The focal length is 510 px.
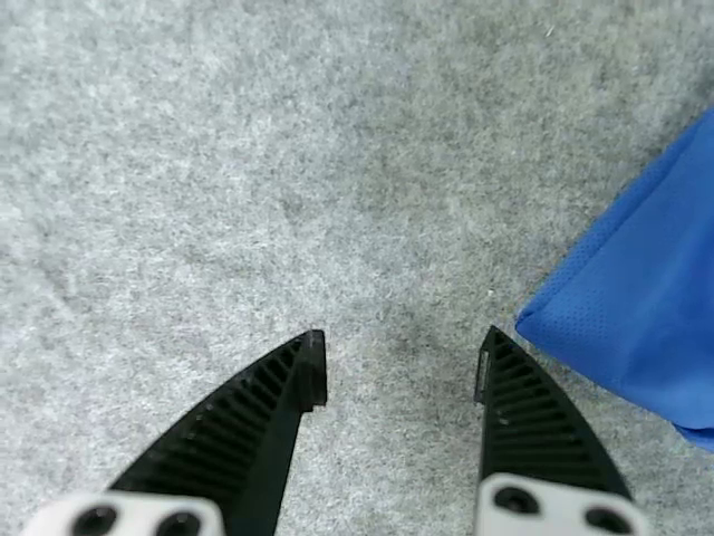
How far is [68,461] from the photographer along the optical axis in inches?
6.98

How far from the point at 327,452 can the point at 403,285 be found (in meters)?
0.07

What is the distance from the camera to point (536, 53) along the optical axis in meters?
0.14

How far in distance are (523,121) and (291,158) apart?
0.214 ft

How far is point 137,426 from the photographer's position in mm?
172

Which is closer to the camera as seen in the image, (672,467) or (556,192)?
(556,192)

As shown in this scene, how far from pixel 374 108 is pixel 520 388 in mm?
82

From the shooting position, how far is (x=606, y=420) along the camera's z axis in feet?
0.56

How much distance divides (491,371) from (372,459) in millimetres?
82

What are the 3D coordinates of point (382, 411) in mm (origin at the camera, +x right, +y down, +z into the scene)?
(13, 50, 170)

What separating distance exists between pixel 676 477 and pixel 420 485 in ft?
0.29

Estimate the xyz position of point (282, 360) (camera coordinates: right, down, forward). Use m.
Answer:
(-0.014, 0.023, 0.119)

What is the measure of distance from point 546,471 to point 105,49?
0.14 m

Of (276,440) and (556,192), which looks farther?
(556,192)

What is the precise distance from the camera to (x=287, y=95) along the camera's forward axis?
13.9 centimetres

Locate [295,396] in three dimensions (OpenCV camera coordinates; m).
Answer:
(-0.011, 0.030, 0.112)

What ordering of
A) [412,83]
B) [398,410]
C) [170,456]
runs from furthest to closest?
[398,410], [412,83], [170,456]

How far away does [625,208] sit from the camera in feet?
0.47

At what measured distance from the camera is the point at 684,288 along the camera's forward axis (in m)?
0.14

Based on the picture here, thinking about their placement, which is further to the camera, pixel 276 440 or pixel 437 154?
pixel 437 154

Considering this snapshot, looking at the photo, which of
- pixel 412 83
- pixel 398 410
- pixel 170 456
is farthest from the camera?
pixel 398 410

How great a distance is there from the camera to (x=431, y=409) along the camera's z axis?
0.555 feet

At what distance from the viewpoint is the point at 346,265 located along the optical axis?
0.15 meters
